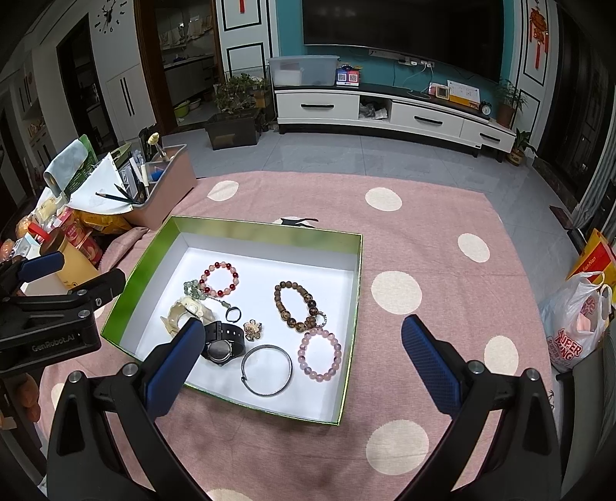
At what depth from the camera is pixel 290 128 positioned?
5.576 ft

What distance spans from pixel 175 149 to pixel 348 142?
4.628ft

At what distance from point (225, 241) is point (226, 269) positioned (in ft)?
0.140

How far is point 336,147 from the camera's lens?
1.542m

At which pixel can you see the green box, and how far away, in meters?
(270, 233), 0.300 meters

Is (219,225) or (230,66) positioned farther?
(230,66)

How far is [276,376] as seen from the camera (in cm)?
23.5

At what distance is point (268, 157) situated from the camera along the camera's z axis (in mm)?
1480

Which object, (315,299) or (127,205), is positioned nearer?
(315,299)

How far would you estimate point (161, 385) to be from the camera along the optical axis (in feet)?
0.206

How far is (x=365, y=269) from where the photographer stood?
32.9 cm

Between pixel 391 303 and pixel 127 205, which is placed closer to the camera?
pixel 391 303

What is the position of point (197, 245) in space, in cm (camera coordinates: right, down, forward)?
(-17.2, -0.8, 35.4)

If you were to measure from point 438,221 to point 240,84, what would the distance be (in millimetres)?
1792

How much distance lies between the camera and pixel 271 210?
0.424m

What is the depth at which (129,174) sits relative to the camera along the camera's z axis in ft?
1.192

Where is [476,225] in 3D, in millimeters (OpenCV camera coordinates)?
(341, -50, 380)

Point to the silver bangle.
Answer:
(266, 370)

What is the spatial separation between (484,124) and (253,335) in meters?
2.119
